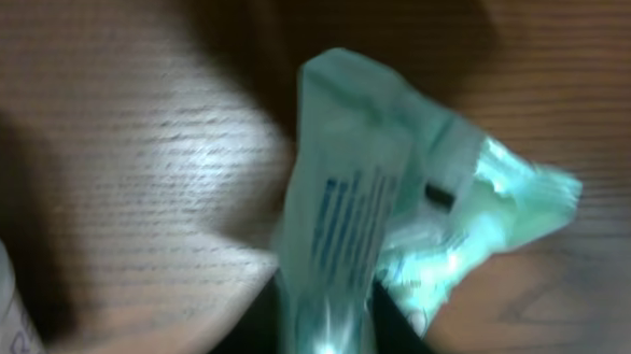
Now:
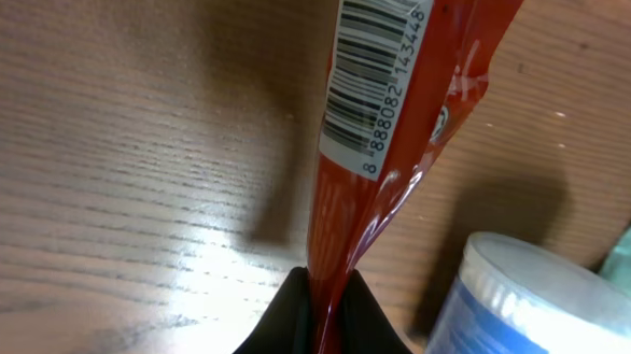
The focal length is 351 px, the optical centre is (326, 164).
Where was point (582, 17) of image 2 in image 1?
out of view
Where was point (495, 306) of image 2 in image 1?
out of view
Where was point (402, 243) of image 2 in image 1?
out of view
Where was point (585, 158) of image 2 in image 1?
[7, 61]
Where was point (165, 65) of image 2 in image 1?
out of view
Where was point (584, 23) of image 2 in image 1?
out of view
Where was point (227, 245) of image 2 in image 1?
out of view
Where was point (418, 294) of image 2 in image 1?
out of view
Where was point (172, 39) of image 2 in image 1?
out of view
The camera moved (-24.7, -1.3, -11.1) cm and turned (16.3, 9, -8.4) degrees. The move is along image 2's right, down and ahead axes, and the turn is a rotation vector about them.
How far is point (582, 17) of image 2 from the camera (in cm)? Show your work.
Same point in image 1: out of view, so can't triangulate
Depth ≈ 17.3 cm
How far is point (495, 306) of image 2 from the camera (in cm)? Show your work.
Same point in image 1: out of view, so can't triangulate
Depth ≈ 14.2 cm
